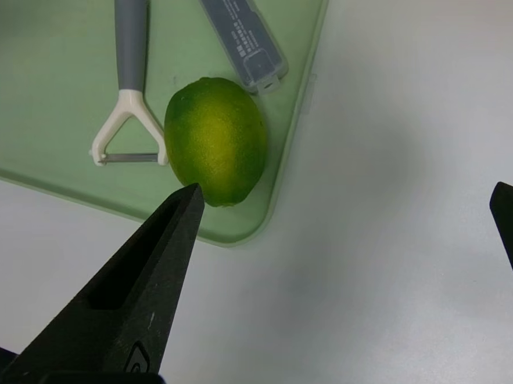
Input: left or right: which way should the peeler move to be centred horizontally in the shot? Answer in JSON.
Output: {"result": "right"}
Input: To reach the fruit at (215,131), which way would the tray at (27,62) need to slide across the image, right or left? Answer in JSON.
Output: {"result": "right"}
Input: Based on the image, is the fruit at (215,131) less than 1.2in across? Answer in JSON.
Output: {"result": false}
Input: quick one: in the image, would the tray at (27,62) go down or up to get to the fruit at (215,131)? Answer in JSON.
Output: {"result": "down"}
